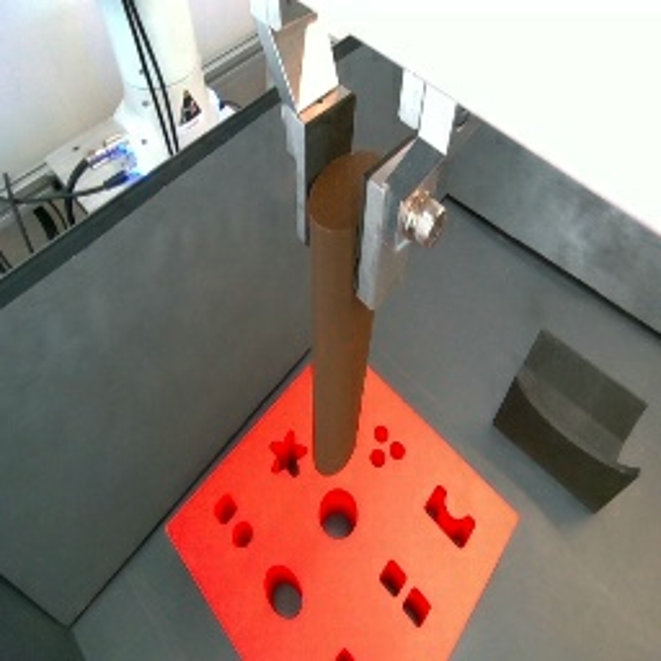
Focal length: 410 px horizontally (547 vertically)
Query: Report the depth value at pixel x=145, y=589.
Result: around 15.2 in
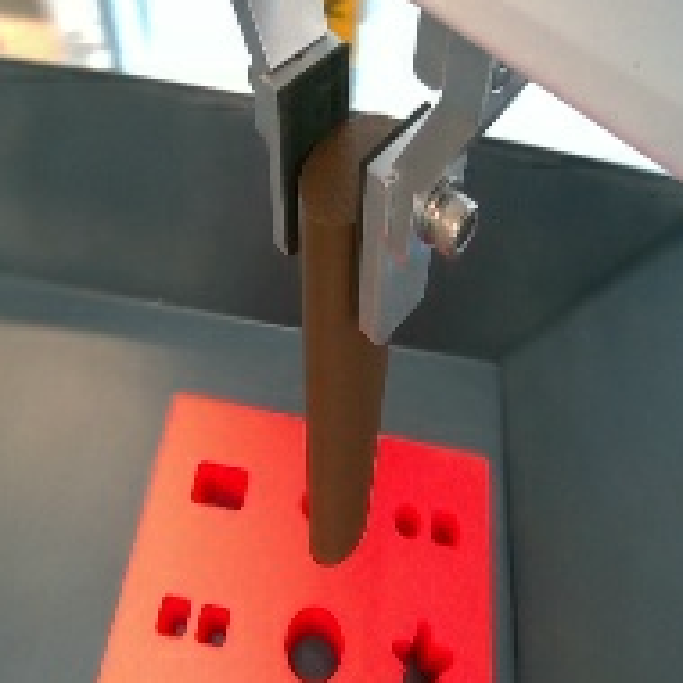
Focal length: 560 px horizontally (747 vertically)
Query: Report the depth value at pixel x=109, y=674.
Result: around 12.3 in
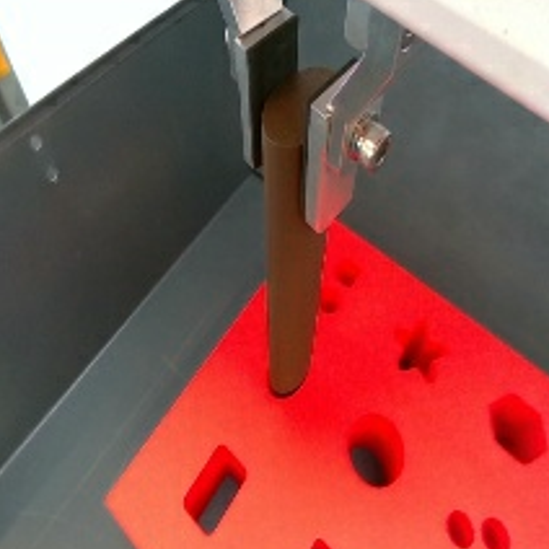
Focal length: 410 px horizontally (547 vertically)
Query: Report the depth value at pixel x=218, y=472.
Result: around 10.9 in
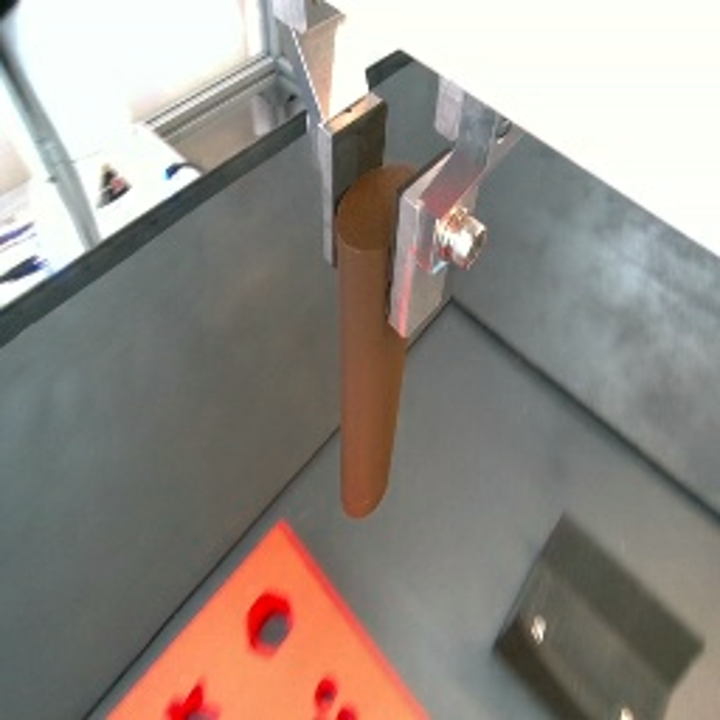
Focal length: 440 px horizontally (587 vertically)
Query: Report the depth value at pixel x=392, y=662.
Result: around 14.3 in
